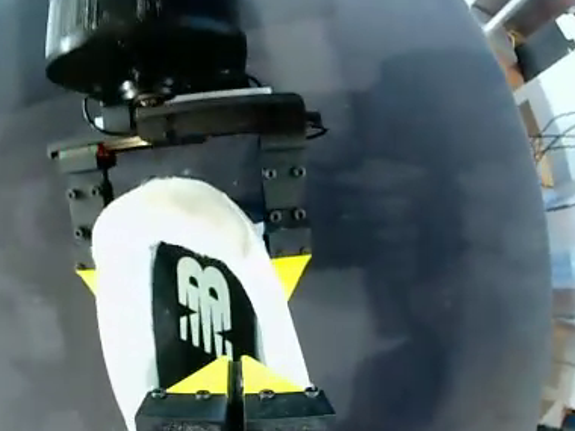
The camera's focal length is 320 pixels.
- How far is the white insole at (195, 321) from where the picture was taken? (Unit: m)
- About 0.157 m
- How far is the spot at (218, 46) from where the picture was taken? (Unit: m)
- About 0.082 m
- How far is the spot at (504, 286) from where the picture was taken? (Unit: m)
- About 0.246 m
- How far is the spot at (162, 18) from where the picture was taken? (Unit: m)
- About 0.063 m
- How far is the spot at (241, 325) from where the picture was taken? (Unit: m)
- About 0.159 m
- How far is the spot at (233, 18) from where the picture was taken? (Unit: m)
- About 0.078 m
